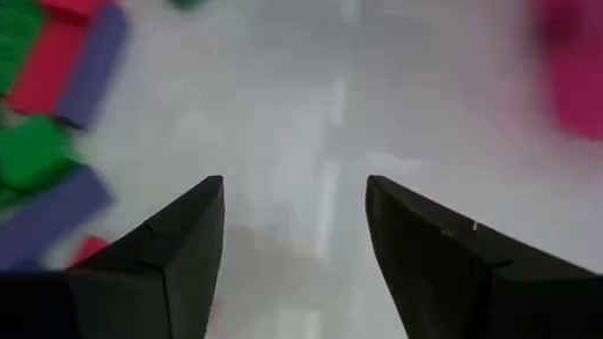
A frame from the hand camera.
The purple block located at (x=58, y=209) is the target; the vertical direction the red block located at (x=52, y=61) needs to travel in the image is down.
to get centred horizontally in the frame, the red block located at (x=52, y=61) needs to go right.
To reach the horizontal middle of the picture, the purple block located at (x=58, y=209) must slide right.
